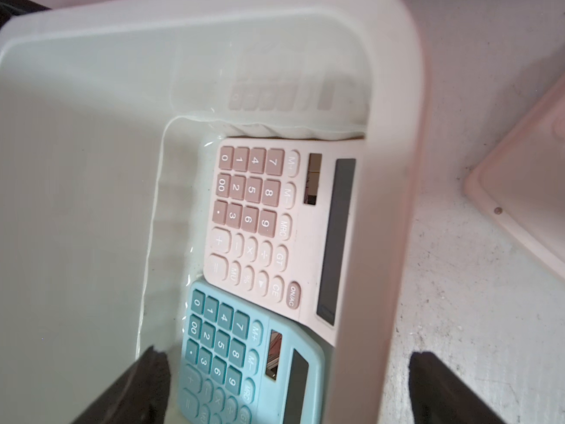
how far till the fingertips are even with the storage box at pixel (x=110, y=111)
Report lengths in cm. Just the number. 13.3
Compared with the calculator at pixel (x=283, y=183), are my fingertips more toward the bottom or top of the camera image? bottom
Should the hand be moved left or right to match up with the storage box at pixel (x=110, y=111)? left
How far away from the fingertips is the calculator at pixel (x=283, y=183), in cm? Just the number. 13.0
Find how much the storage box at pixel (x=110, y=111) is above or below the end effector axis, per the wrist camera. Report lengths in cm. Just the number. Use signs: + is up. 5.3
